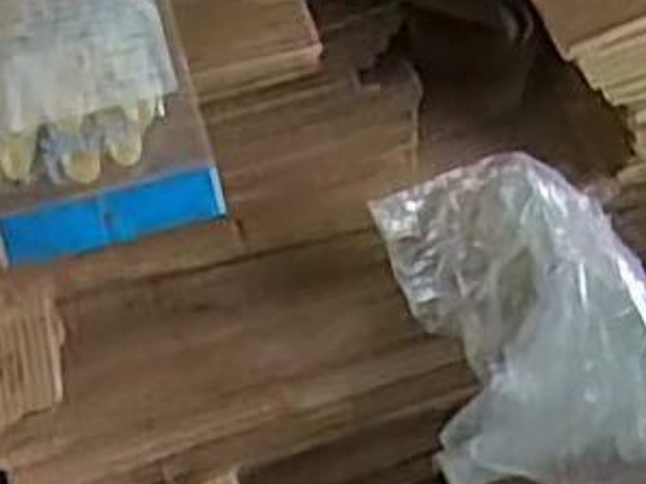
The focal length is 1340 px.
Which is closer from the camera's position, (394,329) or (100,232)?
(100,232)

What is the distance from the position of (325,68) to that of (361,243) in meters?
0.119

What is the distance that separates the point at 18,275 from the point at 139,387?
10.6cm

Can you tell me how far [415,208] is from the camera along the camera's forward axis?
2.789 feet

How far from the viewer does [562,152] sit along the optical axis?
88.0cm

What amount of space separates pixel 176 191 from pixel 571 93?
0.261 m

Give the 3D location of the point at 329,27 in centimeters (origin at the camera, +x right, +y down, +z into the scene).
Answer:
(0.4, -13.9, 86.0)

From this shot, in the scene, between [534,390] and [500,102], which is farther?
[500,102]

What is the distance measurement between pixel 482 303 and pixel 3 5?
359 millimetres

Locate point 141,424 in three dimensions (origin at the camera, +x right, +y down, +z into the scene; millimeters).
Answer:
(-117, 117, 874)

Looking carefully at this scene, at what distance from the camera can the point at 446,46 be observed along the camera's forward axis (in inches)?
36.00

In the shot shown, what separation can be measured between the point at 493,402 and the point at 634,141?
0.196 meters

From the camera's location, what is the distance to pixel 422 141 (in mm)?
879

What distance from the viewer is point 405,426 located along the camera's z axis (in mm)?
905

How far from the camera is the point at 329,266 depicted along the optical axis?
89.4cm

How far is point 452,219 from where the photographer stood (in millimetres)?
832

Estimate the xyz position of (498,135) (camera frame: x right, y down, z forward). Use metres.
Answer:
(0.115, -0.070, 0.876)

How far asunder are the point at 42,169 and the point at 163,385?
168 millimetres

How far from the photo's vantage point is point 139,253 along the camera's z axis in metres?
0.870

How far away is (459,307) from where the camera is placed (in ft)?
2.901
